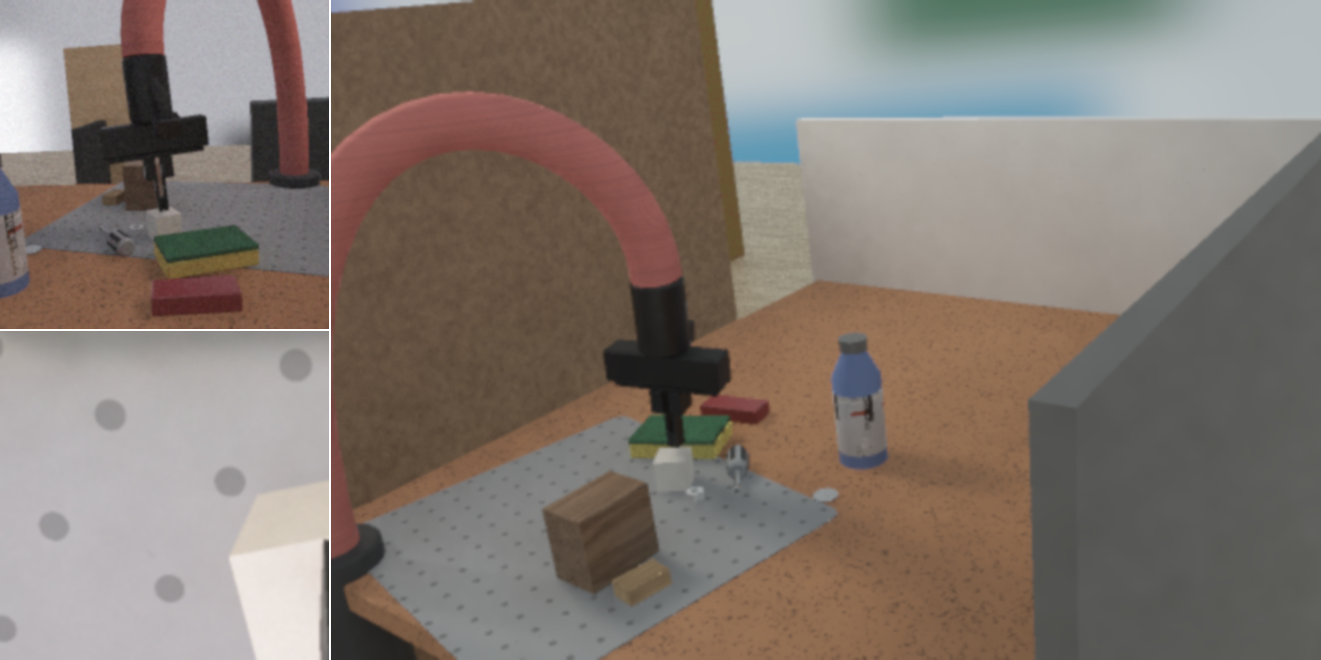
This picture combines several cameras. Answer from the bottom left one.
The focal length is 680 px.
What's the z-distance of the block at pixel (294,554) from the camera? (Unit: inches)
4.3 in or so.
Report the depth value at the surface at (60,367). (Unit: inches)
Its depth is about 5.7 in.
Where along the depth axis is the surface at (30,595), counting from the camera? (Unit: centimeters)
About 16.3 cm.
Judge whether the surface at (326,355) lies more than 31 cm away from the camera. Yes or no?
No
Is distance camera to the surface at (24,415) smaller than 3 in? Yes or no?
No
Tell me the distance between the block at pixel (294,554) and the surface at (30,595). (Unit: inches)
Just about 2.9 in.
